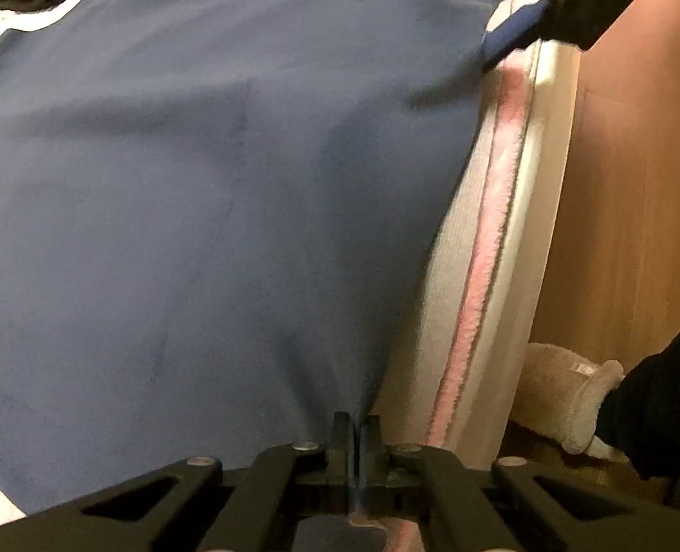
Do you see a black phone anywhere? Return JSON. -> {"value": false}
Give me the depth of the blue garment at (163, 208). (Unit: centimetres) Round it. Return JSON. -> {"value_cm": 25}
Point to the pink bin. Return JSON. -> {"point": null}
